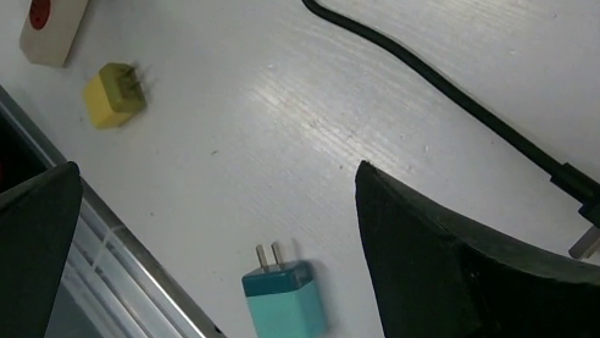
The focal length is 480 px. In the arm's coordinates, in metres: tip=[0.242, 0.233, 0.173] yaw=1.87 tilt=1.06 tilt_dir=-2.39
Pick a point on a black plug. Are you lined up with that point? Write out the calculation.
Black plug: pixel (592, 216)
Where the gripper would land if lowered straight down: (397, 152)
Error right in the image ≈ 0.092 m
Error up in the image ≈ -0.022 m
Image right, in the arm's axes = (cos(yaw), sin(yaw)) = (cos(1.87), sin(1.87)) = (-0.295, 0.956)
Image up, in the arm's axes = (-sin(yaw), cos(yaw)) = (-0.956, -0.295)
Move = error right * image right + error up * image up = 0.092 * (-0.295, 0.956) + (-0.022) * (-0.956, -0.295) = (-0.006, 0.094) m
Target = tip + move = (0.242, 0.233) + (-0.006, 0.094) = (0.236, 0.327) m
Distance to move = sqrt((-0.006)^2 + 0.094^2) = 0.094 m
Lined up (within 0.02 m)? 0.094 >= 0.02, so no
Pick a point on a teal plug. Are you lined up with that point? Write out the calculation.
Teal plug: pixel (284, 304)
Where the gripper would land if lowered straight down: (397, 152)
Error right in the image ≈ -0.059 m
Error up in the image ≈ -0.093 m
Image right, in the arm's axes = (cos(yaw), sin(yaw)) = (cos(1.87), sin(1.87)) = (-0.295, 0.956)
Image up, in the arm's axes = (-sin(yaw), cos(yaw)) = (-0.956, -0.295)
Move = error right * image right + error up * image up = -0.059 * (-0.295, 0.956) + (-0.093) * (-0.956, -0.295) = (0.106, -0.029) m
Target = tip + move = (0.242, 0.233) + (0.106, -0.029) = (0.348, 0.204) m
Distance to move = sqrt(0.106^2 + (-0.029)^2) = 0.110 m
Lined up (within 0.02 m)? 0.110 >= 0.02, so no
